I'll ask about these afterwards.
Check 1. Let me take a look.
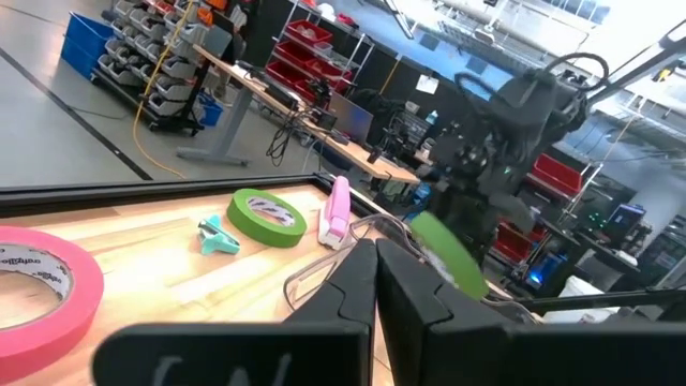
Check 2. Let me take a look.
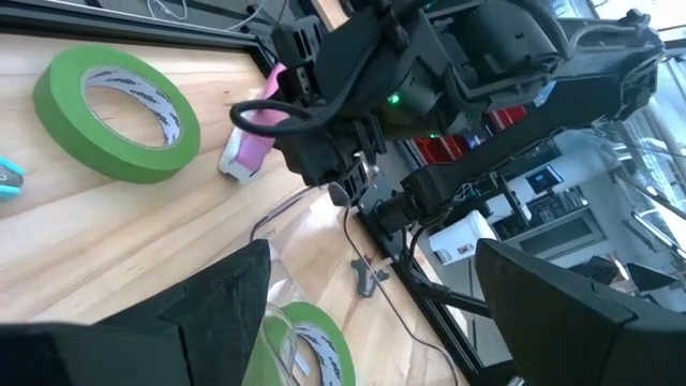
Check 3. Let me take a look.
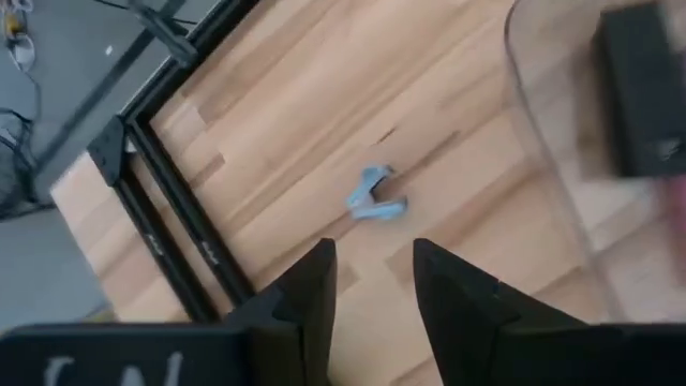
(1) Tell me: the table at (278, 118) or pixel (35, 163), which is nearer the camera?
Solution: table at (278, 118)
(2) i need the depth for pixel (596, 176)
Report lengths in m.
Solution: 0.28
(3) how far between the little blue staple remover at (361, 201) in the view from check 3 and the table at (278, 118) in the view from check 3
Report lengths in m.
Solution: 0.13
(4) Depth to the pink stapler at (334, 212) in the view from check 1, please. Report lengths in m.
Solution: 0.59
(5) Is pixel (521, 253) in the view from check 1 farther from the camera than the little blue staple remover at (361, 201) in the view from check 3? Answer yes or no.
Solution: Yes.
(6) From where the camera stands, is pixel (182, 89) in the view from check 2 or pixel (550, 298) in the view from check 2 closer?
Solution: pixel (550, 298) in the view from check 2
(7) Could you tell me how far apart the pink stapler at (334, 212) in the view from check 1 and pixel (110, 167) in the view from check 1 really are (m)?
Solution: 2.03
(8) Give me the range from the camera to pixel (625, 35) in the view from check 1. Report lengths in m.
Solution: 3.33
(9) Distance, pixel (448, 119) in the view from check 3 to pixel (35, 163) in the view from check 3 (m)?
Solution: 2.13
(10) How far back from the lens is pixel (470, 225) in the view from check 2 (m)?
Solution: 3.55
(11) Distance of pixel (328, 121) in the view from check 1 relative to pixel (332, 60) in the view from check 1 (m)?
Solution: 3.37
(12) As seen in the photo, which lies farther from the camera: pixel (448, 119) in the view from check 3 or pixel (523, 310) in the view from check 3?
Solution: pixel (448, 119) in the view from check 3
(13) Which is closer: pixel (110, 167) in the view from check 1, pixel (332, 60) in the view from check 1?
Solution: pixel (110, 167) in the view from check 1
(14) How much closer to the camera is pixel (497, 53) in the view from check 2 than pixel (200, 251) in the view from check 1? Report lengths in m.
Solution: 0.16
